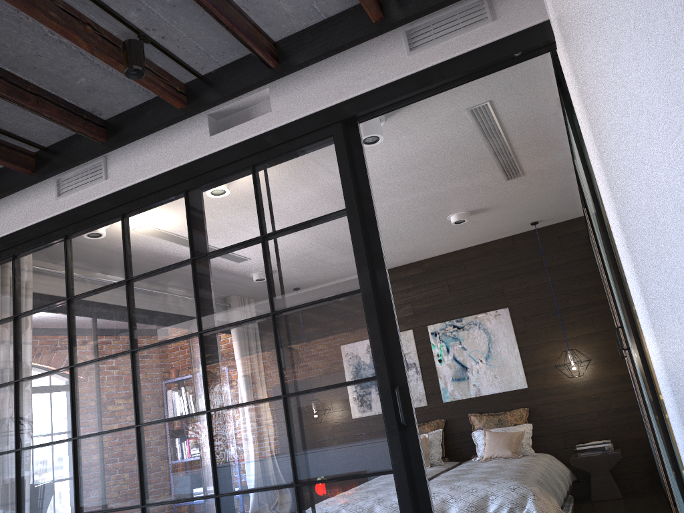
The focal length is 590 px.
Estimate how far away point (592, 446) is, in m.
5.611
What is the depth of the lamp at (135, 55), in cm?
245.2
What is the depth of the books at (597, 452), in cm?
560.7
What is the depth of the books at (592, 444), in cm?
563.0
